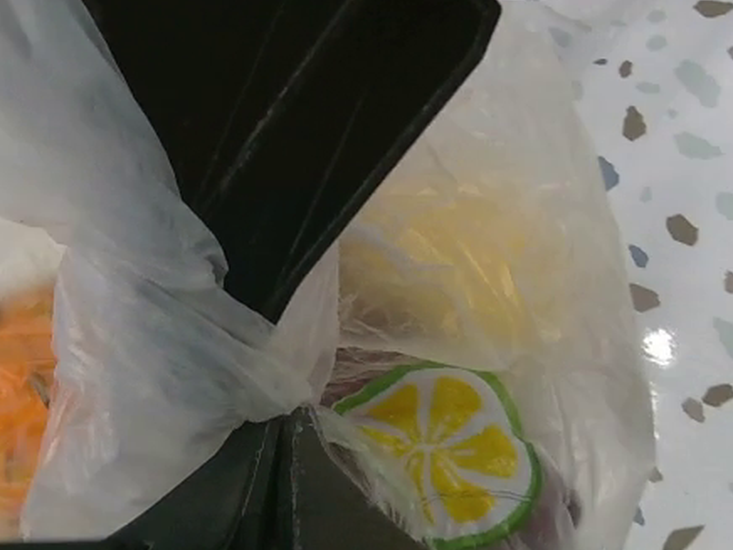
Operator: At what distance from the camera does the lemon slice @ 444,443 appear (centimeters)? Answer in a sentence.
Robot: The depth is 18.1 cm.
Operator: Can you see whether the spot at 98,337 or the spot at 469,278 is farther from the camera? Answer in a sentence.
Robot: That's the spot at 469,278.
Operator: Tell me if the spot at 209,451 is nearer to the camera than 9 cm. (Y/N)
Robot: N
